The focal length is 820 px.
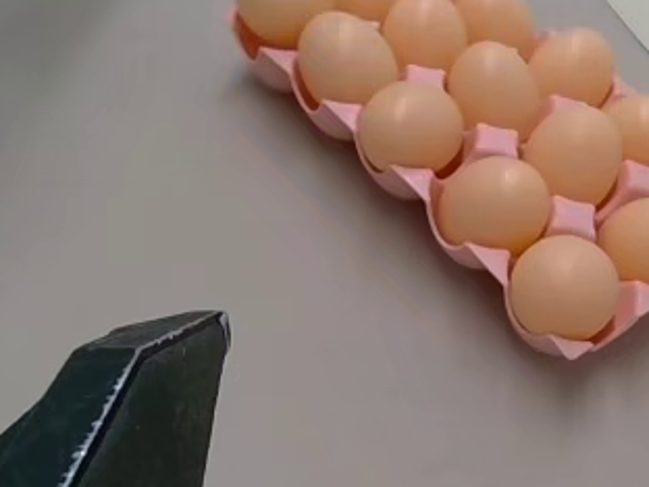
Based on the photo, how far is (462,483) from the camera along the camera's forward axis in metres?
0.26

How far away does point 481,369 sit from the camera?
293mm

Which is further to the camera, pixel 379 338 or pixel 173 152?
pixel 173 152

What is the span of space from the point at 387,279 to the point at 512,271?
5.5 cm

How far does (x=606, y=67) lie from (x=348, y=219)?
0.14 metres

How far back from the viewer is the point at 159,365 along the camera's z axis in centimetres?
8.0

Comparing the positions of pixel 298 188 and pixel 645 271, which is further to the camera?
pixel 298 188

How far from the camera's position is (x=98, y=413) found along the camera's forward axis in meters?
0.07

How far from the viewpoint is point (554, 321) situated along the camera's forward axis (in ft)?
0.89

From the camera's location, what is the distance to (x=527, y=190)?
294mm

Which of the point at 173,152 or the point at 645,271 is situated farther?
the point at 173,152

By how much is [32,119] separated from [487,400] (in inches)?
9.09

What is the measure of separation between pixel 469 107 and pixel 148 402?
287mm

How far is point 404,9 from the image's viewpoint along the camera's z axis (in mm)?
366

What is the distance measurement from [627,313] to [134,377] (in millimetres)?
243

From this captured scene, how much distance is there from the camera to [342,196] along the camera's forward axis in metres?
0.35

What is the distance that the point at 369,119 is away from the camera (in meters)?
0.32

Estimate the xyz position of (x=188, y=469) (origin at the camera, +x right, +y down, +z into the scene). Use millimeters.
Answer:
(-14, 24, 88)

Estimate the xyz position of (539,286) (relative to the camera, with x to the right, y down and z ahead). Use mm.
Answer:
(73, 14, 271)

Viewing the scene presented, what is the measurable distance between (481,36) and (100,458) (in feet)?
1.14

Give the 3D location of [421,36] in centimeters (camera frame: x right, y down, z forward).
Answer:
(4.3, -9.0, 35.9)
